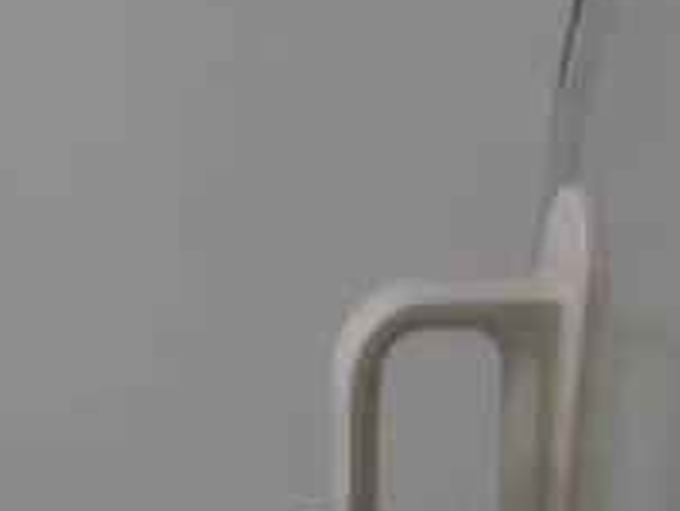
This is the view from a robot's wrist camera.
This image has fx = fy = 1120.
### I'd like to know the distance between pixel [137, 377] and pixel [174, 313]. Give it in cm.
approx 4.1cm

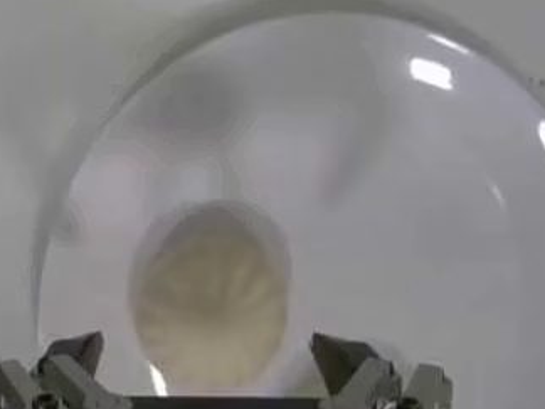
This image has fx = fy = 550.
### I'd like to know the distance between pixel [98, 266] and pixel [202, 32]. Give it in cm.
approx 14.0cm

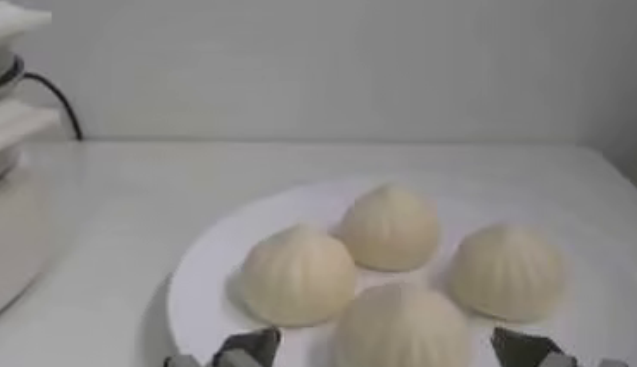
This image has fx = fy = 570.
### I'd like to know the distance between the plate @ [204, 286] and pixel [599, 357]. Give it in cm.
approx 25.2cm

